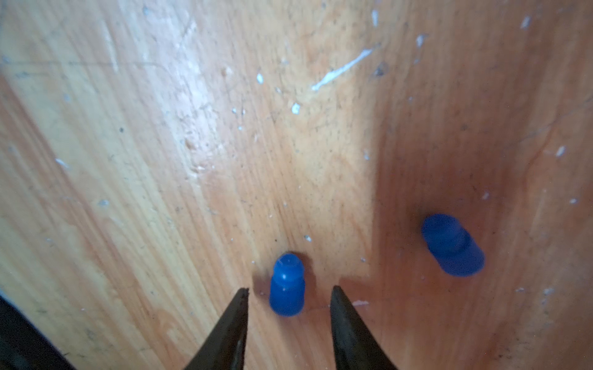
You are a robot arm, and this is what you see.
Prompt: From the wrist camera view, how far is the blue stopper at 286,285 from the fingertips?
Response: 1.2 cm

